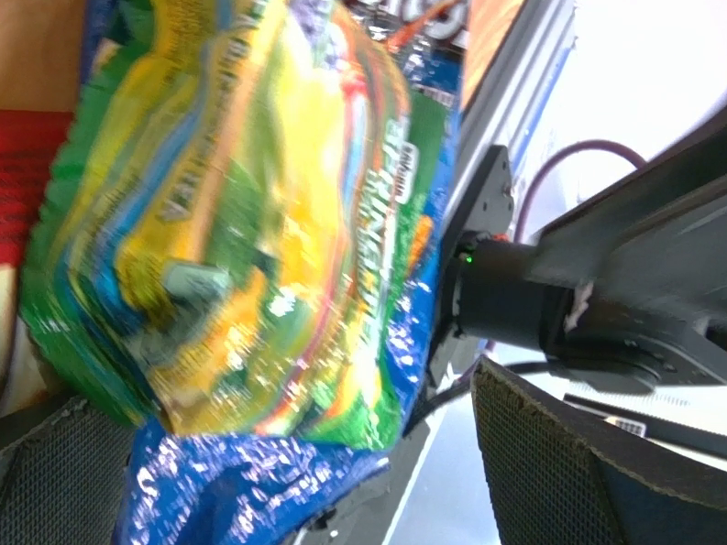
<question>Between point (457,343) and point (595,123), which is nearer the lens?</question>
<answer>Closer: point (457,343)</answer>
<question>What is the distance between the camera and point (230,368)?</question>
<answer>Close to 4.3 inches.</answer>
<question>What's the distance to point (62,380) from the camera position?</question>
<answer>Approximately 4.3 inches.</answer>
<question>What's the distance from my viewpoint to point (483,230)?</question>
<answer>About 15.5 inches from the camera.</answer>
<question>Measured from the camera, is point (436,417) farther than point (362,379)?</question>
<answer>yes</answer>
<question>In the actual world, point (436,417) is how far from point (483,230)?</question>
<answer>Close to 5.2 inches.</answer>
